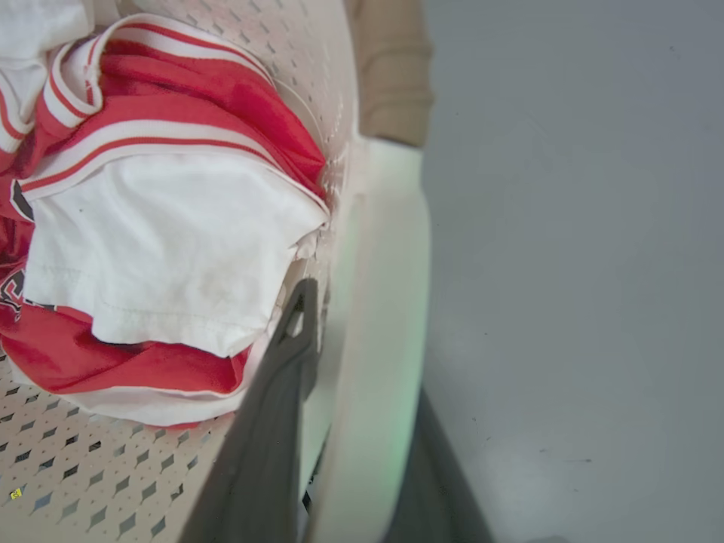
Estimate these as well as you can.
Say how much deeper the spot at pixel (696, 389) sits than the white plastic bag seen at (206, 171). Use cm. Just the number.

not in view

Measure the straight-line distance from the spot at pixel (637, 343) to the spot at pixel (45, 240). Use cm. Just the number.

40.4

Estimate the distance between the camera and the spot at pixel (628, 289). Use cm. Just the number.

30.9

